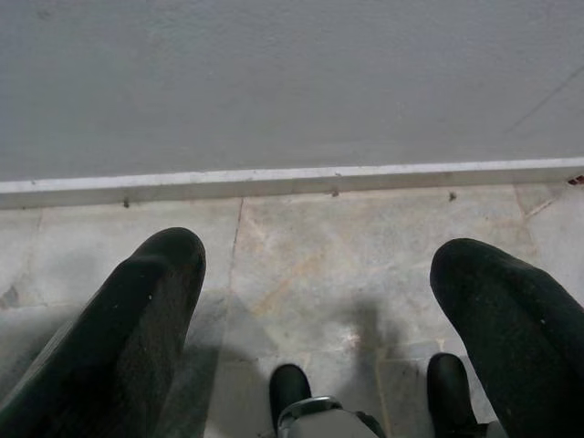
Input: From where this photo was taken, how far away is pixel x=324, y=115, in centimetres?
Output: 45.6 centimetres
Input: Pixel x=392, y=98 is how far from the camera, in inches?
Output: 17.0 inches
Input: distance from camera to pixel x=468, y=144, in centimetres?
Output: 58.2 centimetres
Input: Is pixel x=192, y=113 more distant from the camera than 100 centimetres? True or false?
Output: False
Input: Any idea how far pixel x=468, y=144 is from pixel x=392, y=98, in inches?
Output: 8.7 inches
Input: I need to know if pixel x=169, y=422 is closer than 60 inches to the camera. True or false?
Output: True
